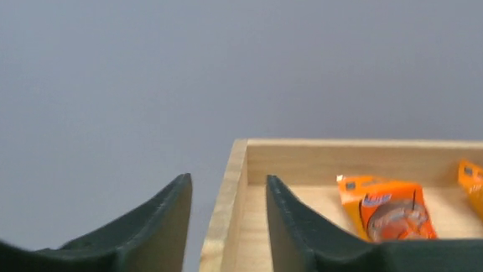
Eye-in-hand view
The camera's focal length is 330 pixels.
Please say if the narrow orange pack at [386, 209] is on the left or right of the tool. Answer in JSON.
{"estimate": "right"}
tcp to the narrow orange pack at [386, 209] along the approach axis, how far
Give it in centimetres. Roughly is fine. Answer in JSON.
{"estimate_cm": 4}
